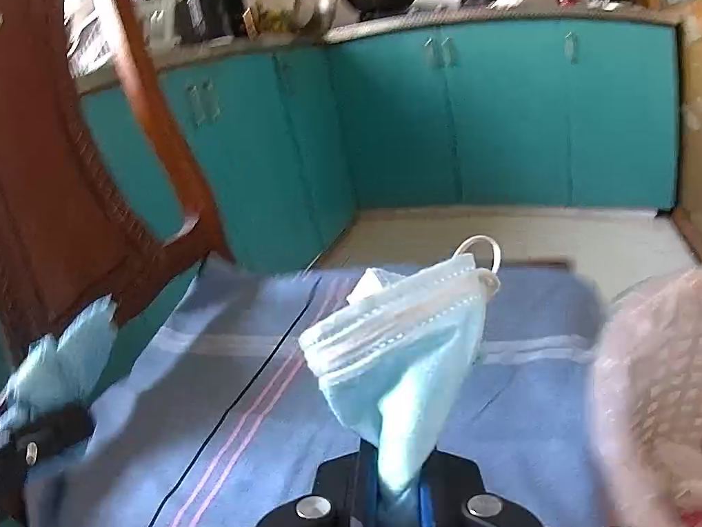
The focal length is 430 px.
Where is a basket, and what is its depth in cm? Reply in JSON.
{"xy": [698, 334], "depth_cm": 26.9}
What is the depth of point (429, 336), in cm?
9.0
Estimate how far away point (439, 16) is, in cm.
116.8
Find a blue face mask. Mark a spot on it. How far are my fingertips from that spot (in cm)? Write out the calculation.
Where the fingertips would meet: at (403, 434), depth ≈ 12.9 cm
Blue face mask: at (392, 359), depth ≈ 8.8 cm
Ahead = object depth - fingertip depth = 8.8 - 12.9 = -4.1 cm
Right of the fingertips ≈ -0.3 cm
Down from the fingertips ≈ -2.8 cm
Total distance = √(ahead² + right² + down²) = √((-4.1)² + (-0.3)² + (-2.8)²) = 5.0 cm
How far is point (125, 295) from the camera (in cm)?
34.7
